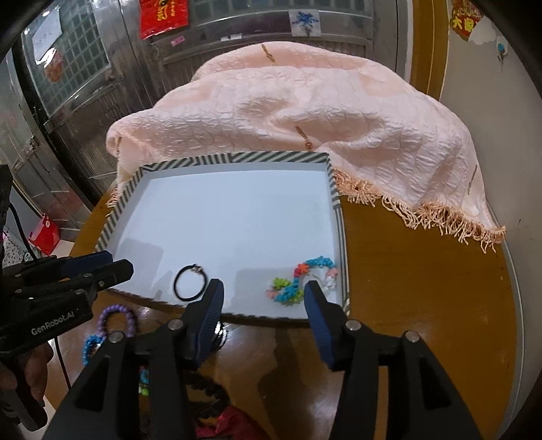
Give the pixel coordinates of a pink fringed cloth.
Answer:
(305, 112)

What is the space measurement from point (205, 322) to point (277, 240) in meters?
0.175

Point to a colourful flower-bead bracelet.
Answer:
(300, 281)

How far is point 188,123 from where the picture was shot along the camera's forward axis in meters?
0.298

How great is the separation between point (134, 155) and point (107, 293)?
0.257 meters

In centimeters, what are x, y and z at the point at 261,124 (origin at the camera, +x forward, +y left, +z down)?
(30.8, 0.1, -17.5)

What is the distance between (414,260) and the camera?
0.212 meters

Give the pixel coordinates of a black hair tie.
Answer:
(189, 283)

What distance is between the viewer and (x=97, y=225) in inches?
12.76

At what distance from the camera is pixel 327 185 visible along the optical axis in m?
0.283

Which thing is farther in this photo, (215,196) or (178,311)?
(215,196)

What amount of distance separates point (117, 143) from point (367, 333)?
0.449 m

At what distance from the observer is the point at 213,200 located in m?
0.298

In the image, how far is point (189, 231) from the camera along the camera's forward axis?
27.3cm

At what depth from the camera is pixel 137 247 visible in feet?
0.886

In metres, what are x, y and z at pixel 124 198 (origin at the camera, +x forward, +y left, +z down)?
(0.294, 0.235, -0.055)

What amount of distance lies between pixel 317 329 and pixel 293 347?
11.8 centimetres

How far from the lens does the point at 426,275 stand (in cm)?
19.7

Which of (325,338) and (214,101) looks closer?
(325,338)

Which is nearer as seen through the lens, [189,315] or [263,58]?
[189,315]
